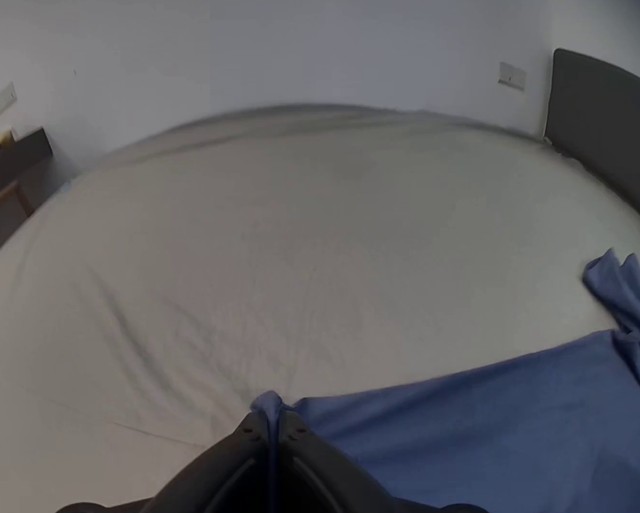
In the real scene, the surface at 297,135 and the surface at 372,208 are separated by 38.2 cm, point to point.
The range from the camera to the surface at 237,100 is 86.7 cm.
By my estimate, the surface at 328,206 is 34.1 cm from the camera.
From the camera's viewpoint, the farther of the surface at 297,135 and the surface at 467,316 is the surface at 297,135.
